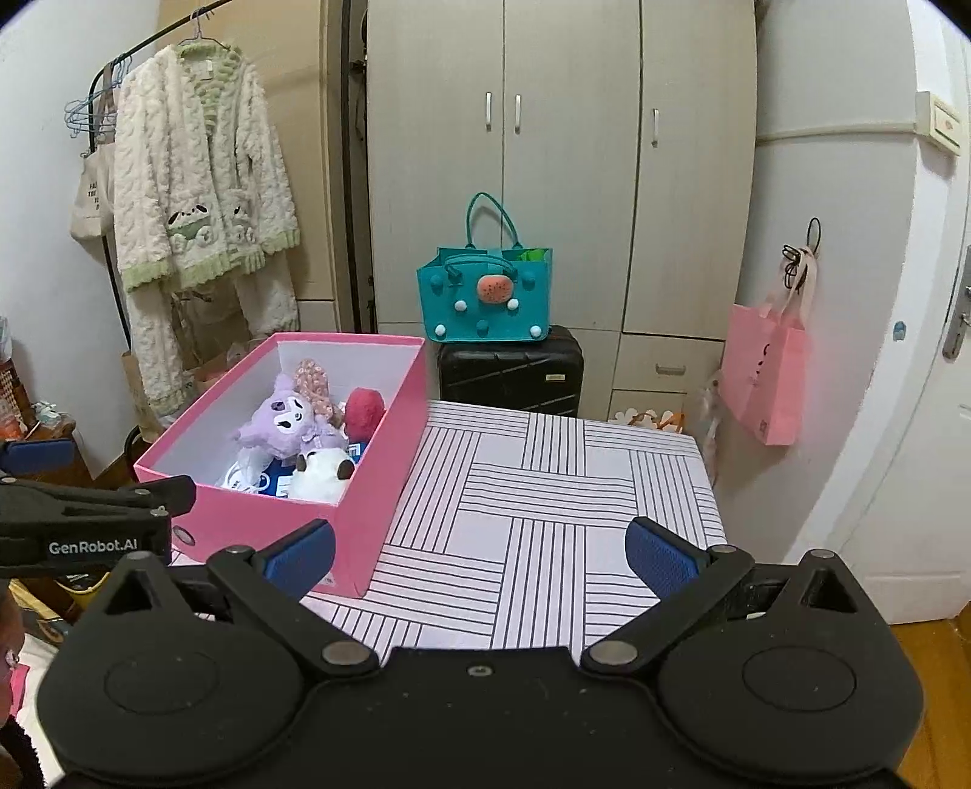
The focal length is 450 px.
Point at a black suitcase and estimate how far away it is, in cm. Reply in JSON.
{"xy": [510, 371], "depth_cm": 104.5}
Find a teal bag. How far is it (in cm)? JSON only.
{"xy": [486, 298], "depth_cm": 96.4}
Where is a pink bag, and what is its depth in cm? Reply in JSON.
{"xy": [765, 371], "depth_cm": 84.0}
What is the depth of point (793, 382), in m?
0.757
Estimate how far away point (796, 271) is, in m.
0.745
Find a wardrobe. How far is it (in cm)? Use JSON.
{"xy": [559, 152], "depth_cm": 96.1}
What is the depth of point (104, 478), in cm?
118.5
